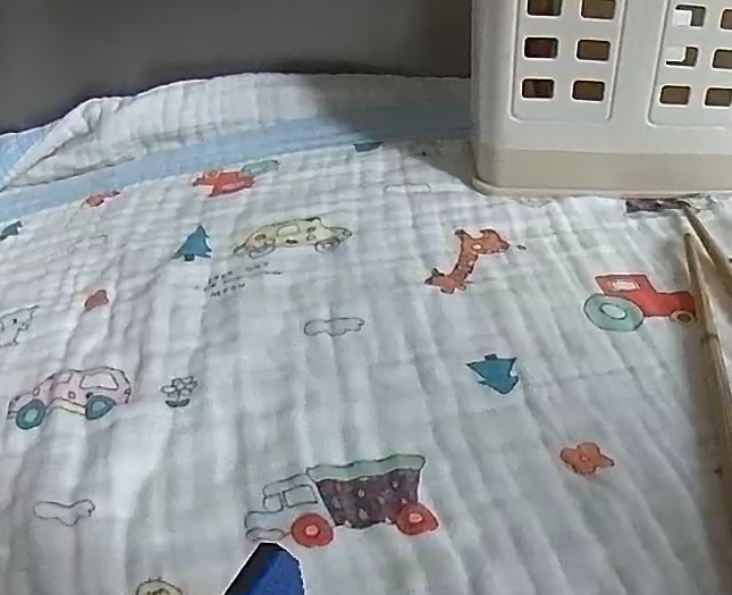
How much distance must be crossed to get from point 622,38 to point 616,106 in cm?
3.3

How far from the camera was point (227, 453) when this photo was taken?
21.1 cm

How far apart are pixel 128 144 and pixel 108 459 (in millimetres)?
217

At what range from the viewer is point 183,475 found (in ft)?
0.674

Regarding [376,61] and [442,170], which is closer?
[442,170]

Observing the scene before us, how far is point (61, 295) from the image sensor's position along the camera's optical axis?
11.39 inches

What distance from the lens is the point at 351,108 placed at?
38.8 cm

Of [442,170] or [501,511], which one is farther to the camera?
[442,170]

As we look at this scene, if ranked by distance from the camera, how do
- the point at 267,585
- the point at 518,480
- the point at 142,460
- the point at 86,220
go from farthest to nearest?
the point at 86,220 > the point at 142,460 > the point at 518,480 > the point at 267,585

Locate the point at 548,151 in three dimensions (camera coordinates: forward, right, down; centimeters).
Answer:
(30.3, 8.0, -6.7)

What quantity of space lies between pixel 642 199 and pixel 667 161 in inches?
0.85

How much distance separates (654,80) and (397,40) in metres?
0.171

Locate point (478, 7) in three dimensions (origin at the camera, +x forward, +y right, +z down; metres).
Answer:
(0.279, 0.042, -0.124)

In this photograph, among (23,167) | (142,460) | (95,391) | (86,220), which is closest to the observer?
(142,460)

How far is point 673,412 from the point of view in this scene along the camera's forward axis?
20.4 cm

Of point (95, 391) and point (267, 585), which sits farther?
point (95, 391)

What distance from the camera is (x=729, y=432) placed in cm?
18.9

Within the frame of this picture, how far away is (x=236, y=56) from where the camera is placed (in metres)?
0.391

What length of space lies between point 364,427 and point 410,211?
0.126 m

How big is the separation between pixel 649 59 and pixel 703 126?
0.148ft

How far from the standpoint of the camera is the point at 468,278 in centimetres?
26.9

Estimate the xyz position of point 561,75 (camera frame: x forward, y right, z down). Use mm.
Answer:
(280, 79, -96)

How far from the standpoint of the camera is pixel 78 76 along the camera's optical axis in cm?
38.4
